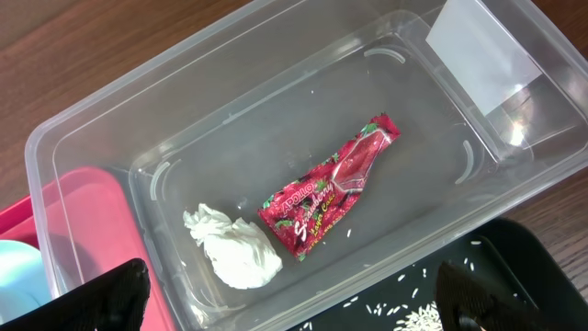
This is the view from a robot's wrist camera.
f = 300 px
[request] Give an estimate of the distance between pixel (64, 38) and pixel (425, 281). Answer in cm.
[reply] 46.5 cm
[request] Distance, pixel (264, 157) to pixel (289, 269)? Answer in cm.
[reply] 10.1 cm
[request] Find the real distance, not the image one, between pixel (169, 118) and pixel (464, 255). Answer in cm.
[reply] 26.6 cm
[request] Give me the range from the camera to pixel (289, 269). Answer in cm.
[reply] 24.7 cm
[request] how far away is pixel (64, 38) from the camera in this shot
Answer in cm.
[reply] 35.4 cm
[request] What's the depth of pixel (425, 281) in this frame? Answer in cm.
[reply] 23.1 cm
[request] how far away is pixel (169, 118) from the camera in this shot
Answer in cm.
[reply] 25.5 cm
